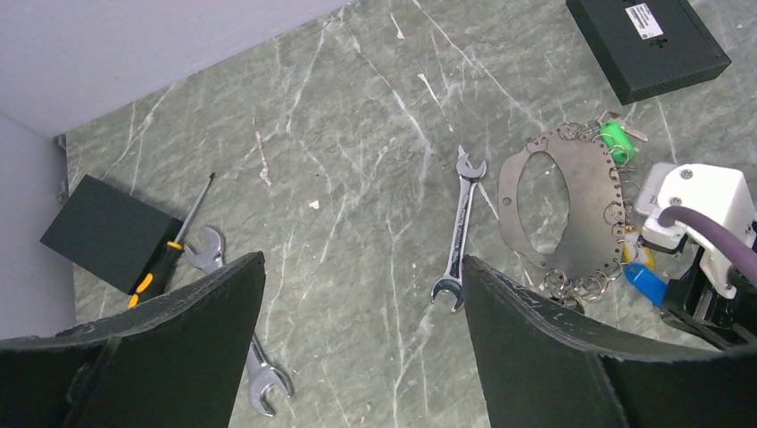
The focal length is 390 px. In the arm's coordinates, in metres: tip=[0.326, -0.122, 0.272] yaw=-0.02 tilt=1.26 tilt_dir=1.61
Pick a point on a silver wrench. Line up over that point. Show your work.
Silver wrench: at (448, 284)
Going straight down, the gripper lands at: (415, 326)
Error right in the picture ≈ 0.035 m
Error up in the picture ≈ 0.041 m
Picture right, in the arm's axes = (cos(yaw), sin(yaw)) = (cos(-0.02), sin(-0.02)) = (1.000, -0.020)
Picture up, in the arm's axes = (-sin(yaw), cos(yaw)) = (0.020, 1.000)
Move = error right × picture right + error up × picture up = 0.035 × (1.000, -0.020) + 0.041 × (0.020, 1.000) = (0.036, 0.040) m
Target = tip + move = (0.326, -0.122) + (0.036, 0.040) = (0.362, -0.082) m
Distance to move = √(0.036² + 0.040²) = 0.054 m
Lined up before the move (within 0.02 m)? 0.054 ≥ 0.02, so no
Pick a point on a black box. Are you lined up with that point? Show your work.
Black box: at (109, 232)
Going straight down, the gripper lands at: (415, 326)
Error right in the picture ≈ -0.364 m
Error up in the picture ≈ 0.108 m
Picture right, in the arm's axes = (cos(yaw), sin(yaw)) = (cos(-0.02), sin(-0.02)) = (1.000, -0.020)
Picture up, in the arm's axes = (-sin(yaw), cos(yaw)) = (0.020, 1.000)
Move = error right × picture right + error up × picture up = -0.364 × (1.000, -0.020) + 0.108 × (0.020, 1.000) = (-0.362, 0.115) m
Target = tip + move = (0.326, -0.122) + (-0.362, 0.115) = (-0.036, -0.007) m
Distance to move = √((-0.362)² + 0.115²) = 0.380 m
Lined up (within 0.02 m)? 0.380 ≥ 0.02, so no
